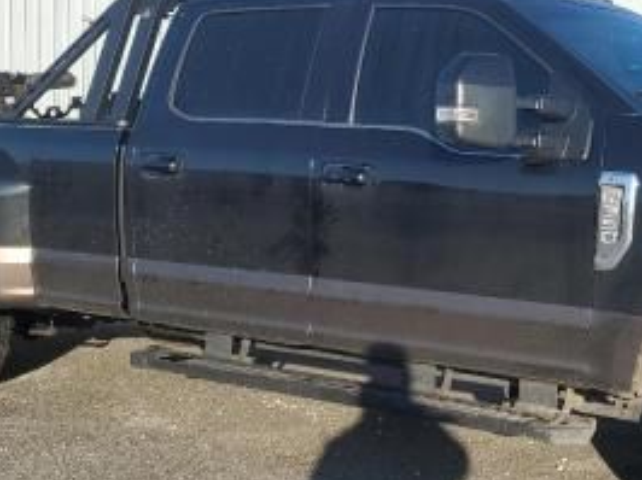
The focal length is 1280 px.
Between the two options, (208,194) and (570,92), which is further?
(208,194)

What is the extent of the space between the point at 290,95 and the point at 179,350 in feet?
4.50

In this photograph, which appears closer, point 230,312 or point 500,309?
point 500,309

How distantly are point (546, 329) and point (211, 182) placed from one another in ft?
5.55

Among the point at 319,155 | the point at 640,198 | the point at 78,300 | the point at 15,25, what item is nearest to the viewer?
the point at 640,198

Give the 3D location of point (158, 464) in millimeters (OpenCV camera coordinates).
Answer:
(-705, 984, 5755)

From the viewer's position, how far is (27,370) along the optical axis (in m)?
7.74

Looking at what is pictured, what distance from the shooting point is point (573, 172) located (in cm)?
446

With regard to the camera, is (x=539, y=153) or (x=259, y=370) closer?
(x=539, y=153)

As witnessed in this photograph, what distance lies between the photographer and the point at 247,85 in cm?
560

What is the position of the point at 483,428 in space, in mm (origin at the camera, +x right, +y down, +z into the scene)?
(598, 692, 4674)

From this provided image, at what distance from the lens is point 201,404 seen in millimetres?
6877

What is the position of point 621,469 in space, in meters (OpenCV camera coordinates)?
(1.33, 1.02, 5.59)

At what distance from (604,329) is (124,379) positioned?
3752mm

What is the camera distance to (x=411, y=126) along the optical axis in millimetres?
4981

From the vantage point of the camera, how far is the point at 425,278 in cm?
485

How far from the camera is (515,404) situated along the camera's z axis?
4.72 metres

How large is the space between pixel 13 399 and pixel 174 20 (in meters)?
2.32

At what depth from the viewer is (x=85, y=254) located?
6.04 metres

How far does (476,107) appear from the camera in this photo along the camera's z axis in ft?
14.9

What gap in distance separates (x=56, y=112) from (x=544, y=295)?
343 centimetres

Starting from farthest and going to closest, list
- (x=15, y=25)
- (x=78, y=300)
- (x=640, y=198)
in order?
1. (x=15, y=25)
2. (x=78, y=300)
3. (x=640, y=198)

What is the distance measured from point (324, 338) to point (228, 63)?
52.7 inches
